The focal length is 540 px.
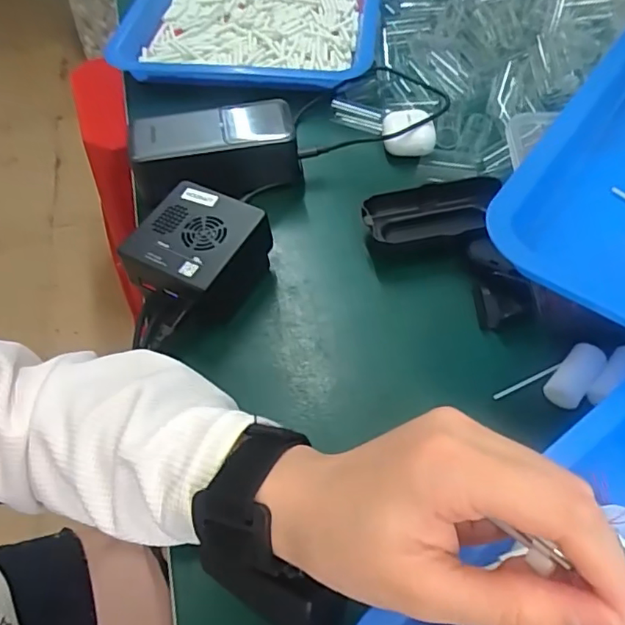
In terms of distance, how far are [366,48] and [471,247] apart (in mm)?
291

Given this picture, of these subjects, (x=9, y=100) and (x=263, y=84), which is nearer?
(x=263, y=84)

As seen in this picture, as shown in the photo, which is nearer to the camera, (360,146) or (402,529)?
(402,529)

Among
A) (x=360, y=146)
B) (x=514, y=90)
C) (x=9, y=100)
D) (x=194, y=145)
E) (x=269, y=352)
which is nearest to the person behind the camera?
(x=269, y=352)

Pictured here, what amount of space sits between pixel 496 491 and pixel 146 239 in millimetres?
272

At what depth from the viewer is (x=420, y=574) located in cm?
17.1

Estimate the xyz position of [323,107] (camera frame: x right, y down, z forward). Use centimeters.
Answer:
(1.0, -19.1, 50.6)

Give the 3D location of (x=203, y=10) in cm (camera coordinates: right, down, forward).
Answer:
(-12.2, -33.7, 60.6)

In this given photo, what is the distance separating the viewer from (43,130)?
1632mm

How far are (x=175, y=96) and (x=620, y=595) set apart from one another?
54.5 centimetres

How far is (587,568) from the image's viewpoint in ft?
0.51

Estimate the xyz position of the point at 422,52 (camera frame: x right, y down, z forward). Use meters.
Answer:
(0.109, -0.256, 0.535)

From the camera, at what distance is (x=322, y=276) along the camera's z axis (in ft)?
1.32

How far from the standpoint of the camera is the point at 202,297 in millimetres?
358

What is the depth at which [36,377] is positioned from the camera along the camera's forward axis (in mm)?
311

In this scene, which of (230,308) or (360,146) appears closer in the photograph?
(230,308)

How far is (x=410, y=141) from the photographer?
0.46 m

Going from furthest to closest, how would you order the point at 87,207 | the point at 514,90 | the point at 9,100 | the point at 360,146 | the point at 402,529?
the point at 9,100 → the point at 87,207 → the point at 514,90 → the point at 360,146 → the point at 402,529

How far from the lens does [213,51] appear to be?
551 millimetres

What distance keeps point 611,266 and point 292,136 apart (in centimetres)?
24.1

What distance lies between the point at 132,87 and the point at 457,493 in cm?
53.2

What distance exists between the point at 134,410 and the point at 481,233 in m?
0.26

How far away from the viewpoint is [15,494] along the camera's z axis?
295mm
